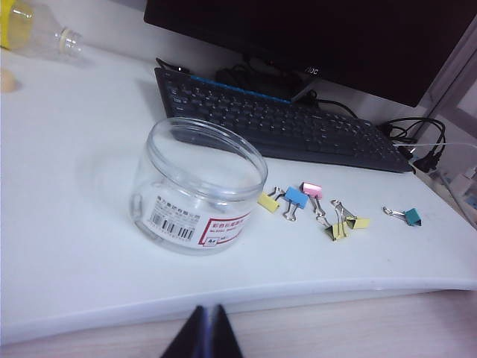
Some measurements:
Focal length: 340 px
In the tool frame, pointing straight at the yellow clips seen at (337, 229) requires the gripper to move down.
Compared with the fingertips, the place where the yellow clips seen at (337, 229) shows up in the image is higher.
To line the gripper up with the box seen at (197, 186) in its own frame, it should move 0.024 meters to the left and 0.034 meters down.
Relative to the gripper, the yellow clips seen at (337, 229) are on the right.
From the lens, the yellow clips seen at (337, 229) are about 0.362 meters away.
